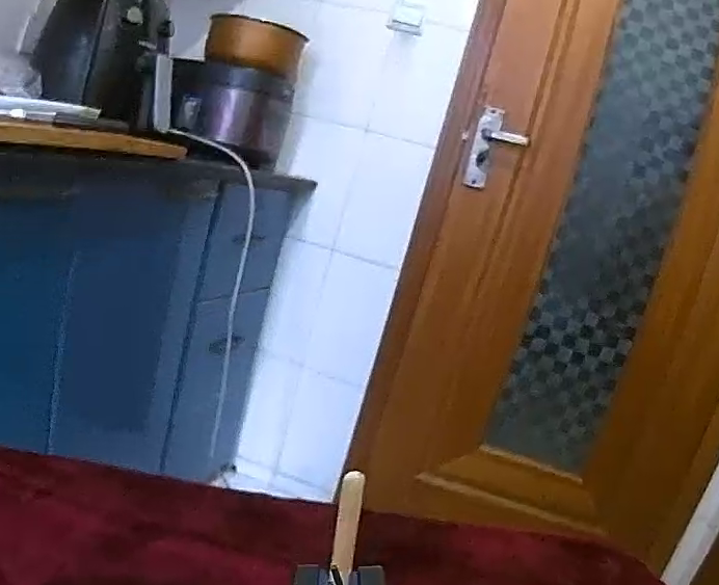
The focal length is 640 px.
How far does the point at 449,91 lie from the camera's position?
4.650 ft

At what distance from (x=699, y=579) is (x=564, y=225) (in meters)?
0.86

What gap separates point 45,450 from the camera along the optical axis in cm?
83.3

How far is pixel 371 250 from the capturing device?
150.2 cm

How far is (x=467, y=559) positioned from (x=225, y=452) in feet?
4.10

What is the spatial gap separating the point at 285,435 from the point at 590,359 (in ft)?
2.56

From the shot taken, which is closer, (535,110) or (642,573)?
(642,573)

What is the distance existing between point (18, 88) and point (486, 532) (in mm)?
978

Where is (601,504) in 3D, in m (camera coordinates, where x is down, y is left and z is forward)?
(0.480, -0.577, 1.381)

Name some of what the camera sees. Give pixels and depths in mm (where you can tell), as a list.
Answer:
- wooden door (605, 194): 1306 mm
- thin wooden stick (349, 524)
- dark red cloth (107, 538): 326 mm

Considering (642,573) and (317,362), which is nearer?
(642,573)

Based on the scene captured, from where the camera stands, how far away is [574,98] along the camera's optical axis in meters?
1.28

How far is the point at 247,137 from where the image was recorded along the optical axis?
1.32 metres

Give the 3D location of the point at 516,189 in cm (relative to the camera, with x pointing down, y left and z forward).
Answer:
(-22.5, -33.0, 132.5)

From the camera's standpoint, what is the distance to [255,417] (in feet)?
5.32

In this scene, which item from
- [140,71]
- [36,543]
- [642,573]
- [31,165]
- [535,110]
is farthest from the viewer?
[535,110]

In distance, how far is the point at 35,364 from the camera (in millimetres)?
774

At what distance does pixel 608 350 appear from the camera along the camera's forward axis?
1347 mm
